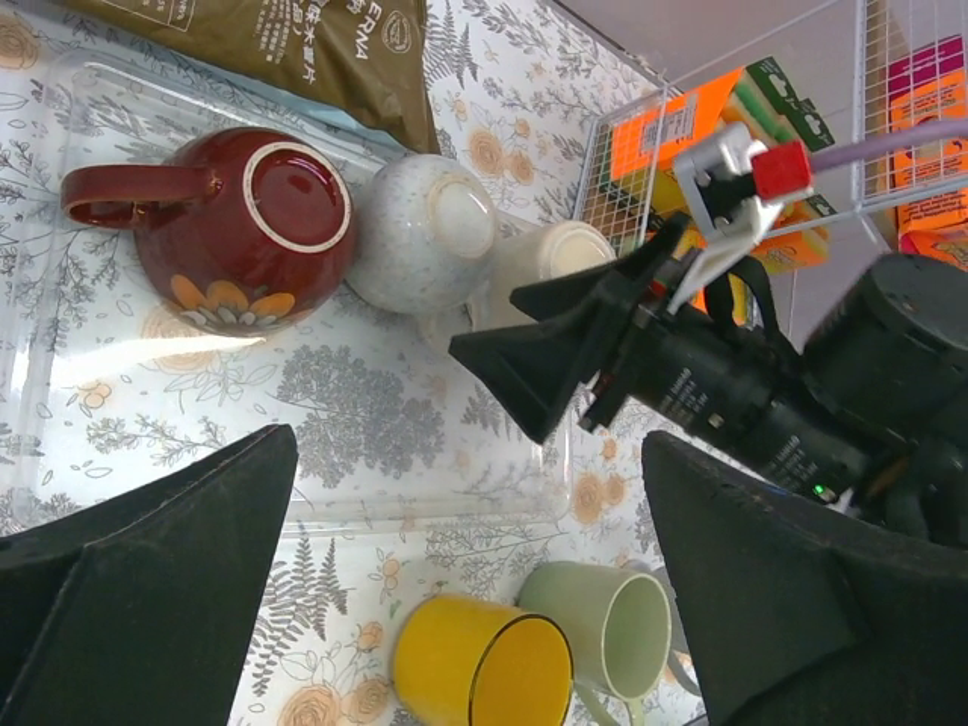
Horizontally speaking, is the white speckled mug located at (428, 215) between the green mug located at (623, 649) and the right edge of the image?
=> No.
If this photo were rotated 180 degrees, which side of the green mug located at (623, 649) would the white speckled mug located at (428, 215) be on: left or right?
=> Right.
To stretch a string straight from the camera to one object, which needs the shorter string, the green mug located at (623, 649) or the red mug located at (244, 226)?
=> The red mug.
